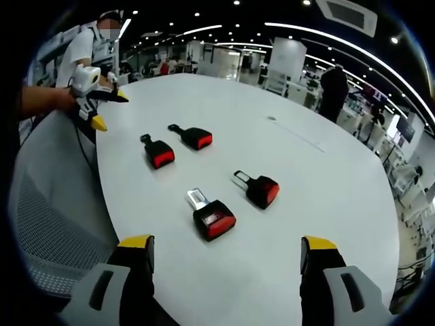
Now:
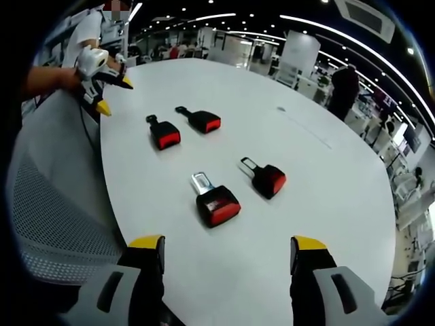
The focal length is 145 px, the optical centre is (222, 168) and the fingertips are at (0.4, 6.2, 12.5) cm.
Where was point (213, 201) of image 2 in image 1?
[209, 215]
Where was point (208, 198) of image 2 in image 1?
[204, 213]
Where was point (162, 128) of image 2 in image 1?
[156, 147]
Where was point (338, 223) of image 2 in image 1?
[337, 223]
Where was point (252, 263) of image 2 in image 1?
[252, 271]
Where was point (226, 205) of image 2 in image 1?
[222, 218]
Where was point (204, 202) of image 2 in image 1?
[201, 216]
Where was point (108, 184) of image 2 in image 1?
[107, 203]
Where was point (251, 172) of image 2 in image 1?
[244, 184]
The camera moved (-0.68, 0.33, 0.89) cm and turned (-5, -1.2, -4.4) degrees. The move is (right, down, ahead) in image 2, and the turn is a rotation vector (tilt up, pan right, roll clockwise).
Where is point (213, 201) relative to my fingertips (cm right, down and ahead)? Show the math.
Match in image 1: (209, 215)
Lens distortion: small
With the camera's turn undone = (209, 215) rotated by (5, 1.2, 4.4) degrees = (209, 200)
Shift in x = 209 - 213 = -4 px, too small to triangulate
Depth by eye ≈ 19.0 cm
Right of the camera = (x - centre x) · depth / focal length = (213 - 222) · 19.0 / 145 = -1.2 cm
Down from the camera = (y - centre y) · depth / focal length = (201 - 168) · 19.0 / 145 = 4.3 cm
From the fingertips = (right, down, depth) - fingertips = (-1.2, 4.3, 19.0) - (0.4, 6.2, 12.5) = (-1.6, -1.9, 6.5) cm
If I closed now, would that point be between the fingertips? no
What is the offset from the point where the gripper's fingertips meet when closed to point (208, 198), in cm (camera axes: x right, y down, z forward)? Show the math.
Match in image 1: (204, 213)
Lens distortion: small
With the camera's turn undone = (204, 213) rotated by (5, 1.2, 4.4) degrees = (205, 198)
Shift in x = 205 - 208 = -3 px, too small to triangulate
Depth by eye ≈ 19.1 cm
Right of the camera ≈ -1.8 cm
Down from the camera ≈ 4.1 cm
From the fingertips = (right, down, depth) - fingertips = (-1.8, 4.1, 19.1) - (0.4, 6.2, 12.5) = (-2.2, -2.1, 6.6) cm
If I closed now, would that point be between the fingertips? no
